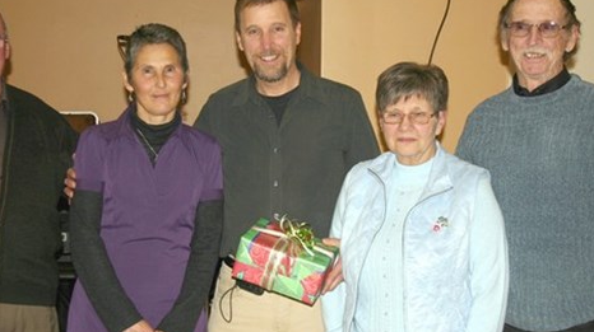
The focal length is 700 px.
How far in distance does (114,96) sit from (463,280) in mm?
3638

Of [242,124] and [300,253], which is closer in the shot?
[300,253]

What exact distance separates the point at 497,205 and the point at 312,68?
1.91 meters

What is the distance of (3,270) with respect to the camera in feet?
6.73

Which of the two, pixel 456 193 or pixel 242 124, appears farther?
pixel 242 124

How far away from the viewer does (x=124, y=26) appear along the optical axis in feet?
15.9

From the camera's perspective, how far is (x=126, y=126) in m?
2.00

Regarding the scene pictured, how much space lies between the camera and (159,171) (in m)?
1.96

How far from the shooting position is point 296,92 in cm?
228

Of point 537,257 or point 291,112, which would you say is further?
point 291,112

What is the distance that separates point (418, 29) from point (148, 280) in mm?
1815

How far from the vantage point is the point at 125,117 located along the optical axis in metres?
2.03

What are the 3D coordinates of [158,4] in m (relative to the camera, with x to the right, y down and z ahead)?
(-0.96, -1.13, 4.84)

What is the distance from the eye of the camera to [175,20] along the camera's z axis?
4862mm

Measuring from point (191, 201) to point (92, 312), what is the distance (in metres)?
0.42

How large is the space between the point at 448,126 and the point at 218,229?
1.54 metres

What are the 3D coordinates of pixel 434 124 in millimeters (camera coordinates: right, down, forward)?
(355, -109, 1824)

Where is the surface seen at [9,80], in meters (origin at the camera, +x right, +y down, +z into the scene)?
(-2.01, -0.60, 4.80)

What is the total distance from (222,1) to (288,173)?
9.71ft

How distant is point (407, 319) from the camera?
1.73m

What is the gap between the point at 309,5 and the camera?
3.69 meters
